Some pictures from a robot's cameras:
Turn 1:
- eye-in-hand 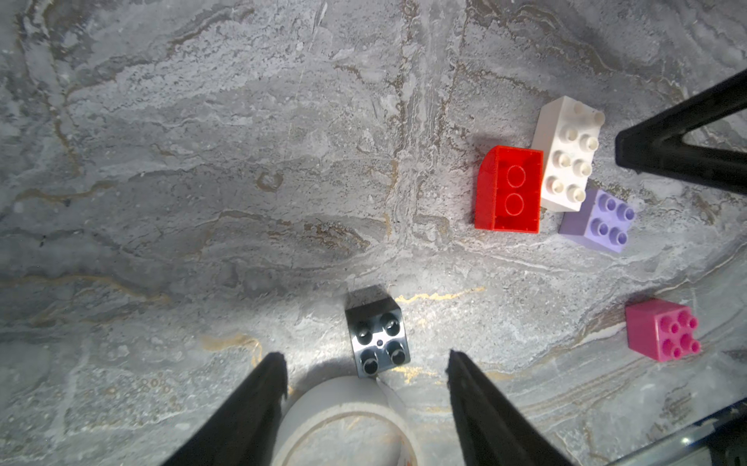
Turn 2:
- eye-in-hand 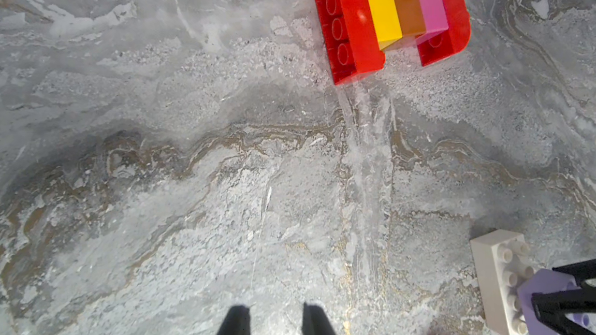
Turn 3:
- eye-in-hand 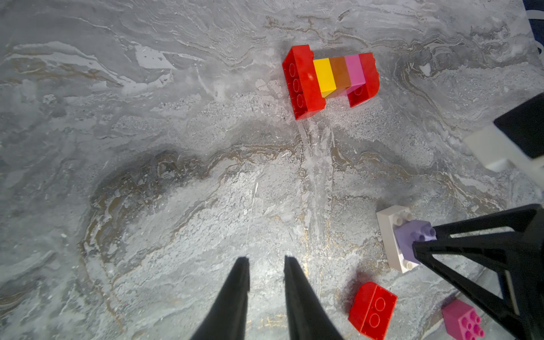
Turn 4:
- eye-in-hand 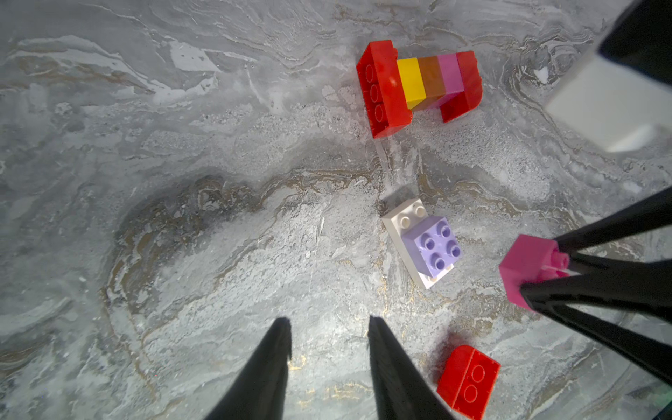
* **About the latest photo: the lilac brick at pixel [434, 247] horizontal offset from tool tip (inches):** right: 3
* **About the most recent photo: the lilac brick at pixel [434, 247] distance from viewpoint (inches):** 7
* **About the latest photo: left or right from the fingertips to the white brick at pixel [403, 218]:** right
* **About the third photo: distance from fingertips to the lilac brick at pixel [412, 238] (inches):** 8
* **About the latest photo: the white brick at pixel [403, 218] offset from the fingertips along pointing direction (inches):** 4
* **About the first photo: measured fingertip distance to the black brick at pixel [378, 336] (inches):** 2
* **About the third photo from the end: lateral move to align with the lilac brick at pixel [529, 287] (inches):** right: 7
